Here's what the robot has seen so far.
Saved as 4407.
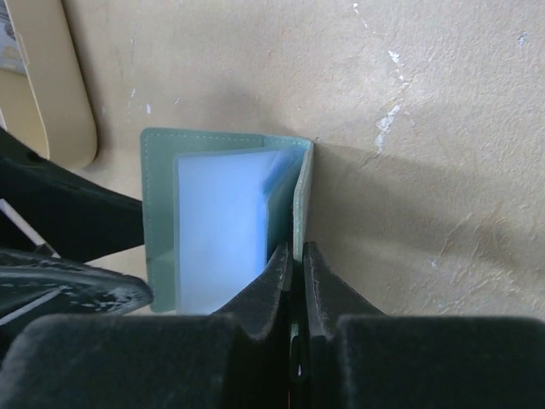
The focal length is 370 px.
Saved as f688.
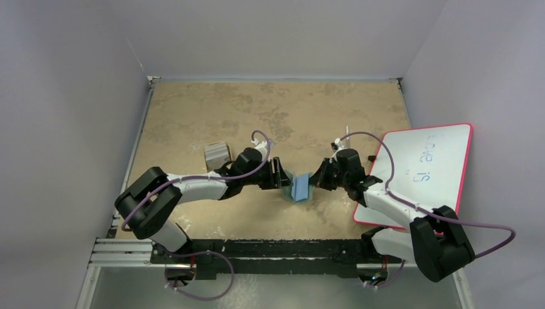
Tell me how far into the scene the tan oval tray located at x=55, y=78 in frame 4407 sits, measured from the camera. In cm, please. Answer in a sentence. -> Relative to the camera, the tan oval tray located at x=55, y=78 in frame 4407 sits at a depth of 31.0 centimeters.
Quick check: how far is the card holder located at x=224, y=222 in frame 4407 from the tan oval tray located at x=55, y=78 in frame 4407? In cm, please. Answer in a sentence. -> The direct distance between the card holder located at x=224, y=222 in frame 4407 and the tan oval tray located at x=55, y=78 in frame 4407 works out to 23.3 centimeters.
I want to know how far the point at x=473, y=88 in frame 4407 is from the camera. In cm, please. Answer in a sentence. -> From where the picture was taken, the point at x=473, y=88 in frame 4407 is about 13.0 centimeters away.
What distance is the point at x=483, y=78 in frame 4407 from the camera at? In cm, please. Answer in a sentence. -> Relative to the camera, the point at x=483, y=78 in frame 4407 sits at a depth of 12.8 centimeters.
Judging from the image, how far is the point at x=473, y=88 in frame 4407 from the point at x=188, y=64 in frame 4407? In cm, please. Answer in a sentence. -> In the real scene, the point at x=473, y=88 in frame 4407 and the point at x=188, y=64 in frame 4407 are separated by 17.0 centimeters, point to point.
